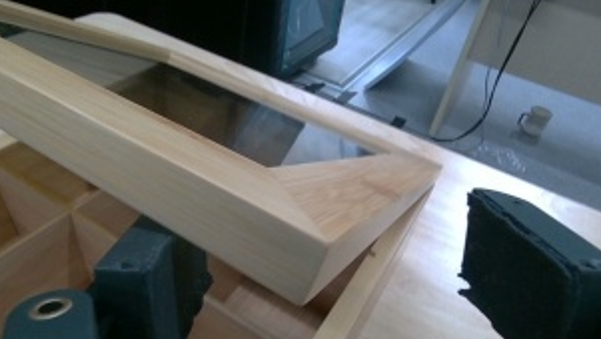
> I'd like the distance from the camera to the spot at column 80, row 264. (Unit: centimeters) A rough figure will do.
23
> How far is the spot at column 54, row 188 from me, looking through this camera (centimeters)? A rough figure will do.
28
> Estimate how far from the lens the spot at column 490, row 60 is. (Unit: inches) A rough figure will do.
58
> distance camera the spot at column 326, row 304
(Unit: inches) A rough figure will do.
11
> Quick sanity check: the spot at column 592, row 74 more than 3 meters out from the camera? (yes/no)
no
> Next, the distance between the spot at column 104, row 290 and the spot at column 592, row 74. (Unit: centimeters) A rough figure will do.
160
